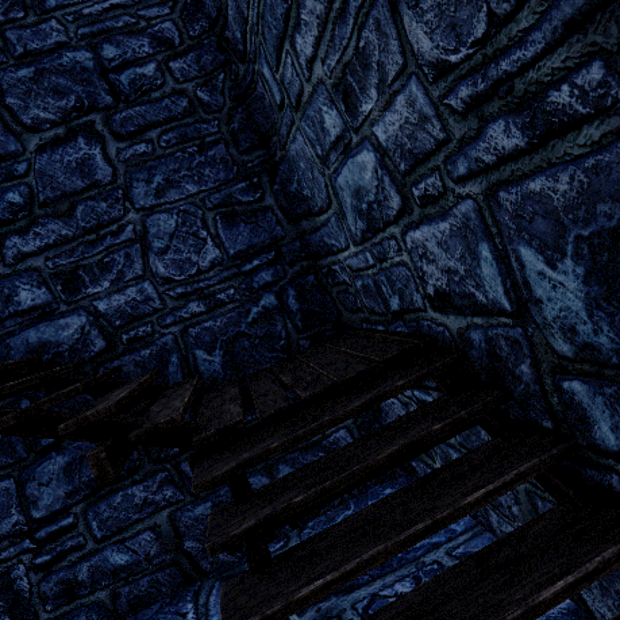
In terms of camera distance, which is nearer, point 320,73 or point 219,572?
point 320,73

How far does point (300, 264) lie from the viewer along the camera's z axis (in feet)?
15.9

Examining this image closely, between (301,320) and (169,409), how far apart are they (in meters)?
2.20

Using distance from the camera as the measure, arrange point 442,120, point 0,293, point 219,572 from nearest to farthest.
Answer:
point 442,120 < point 0,293 < point 219,572

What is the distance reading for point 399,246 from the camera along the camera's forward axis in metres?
2.90

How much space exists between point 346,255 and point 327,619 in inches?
113

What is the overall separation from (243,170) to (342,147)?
80.9 inches

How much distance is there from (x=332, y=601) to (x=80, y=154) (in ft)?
15.9

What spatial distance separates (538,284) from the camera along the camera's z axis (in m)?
1.84

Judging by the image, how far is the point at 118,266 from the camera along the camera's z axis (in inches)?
178

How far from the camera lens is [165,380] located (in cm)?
463

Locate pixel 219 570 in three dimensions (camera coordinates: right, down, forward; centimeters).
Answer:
(-95, 265, 472)

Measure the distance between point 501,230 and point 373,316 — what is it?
7.30 feet

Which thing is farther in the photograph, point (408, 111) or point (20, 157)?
point (20, 157)

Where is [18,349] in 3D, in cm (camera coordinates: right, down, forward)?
(-301, 39, 435)

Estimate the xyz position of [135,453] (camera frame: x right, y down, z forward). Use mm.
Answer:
(-1819, 1458, 4571)

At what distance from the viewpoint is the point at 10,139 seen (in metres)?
4.32

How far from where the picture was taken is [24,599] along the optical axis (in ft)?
14.4

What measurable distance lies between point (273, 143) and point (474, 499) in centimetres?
385

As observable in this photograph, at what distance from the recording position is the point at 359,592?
3.65m

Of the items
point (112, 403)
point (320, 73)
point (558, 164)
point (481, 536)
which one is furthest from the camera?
point (481, 536)

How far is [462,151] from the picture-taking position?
188 centimetres

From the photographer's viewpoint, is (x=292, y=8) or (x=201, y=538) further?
(x=201, y=538)
